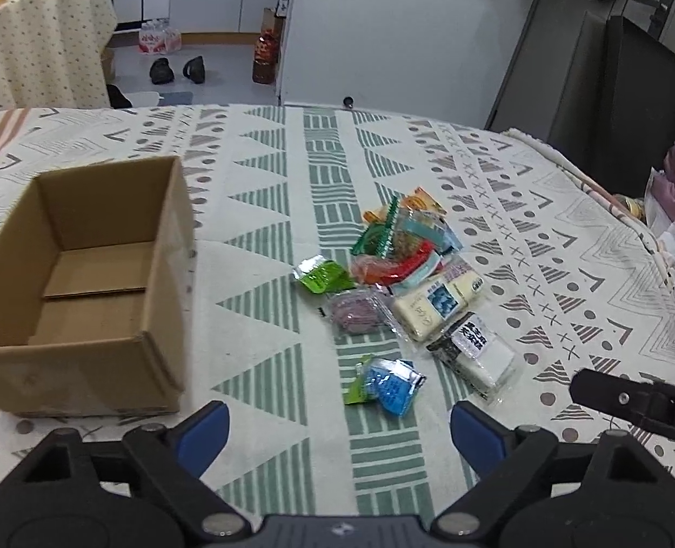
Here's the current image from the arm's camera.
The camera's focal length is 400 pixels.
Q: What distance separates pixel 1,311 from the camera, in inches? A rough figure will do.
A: 9 in
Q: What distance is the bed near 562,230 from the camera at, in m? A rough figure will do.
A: 0.53 m
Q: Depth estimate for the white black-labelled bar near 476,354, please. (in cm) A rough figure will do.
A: 32 cm
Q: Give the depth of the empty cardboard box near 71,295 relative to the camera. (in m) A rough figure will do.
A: 0.31 m
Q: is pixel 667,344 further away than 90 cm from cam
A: no
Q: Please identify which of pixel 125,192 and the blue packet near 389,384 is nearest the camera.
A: the blue packet near 389,384
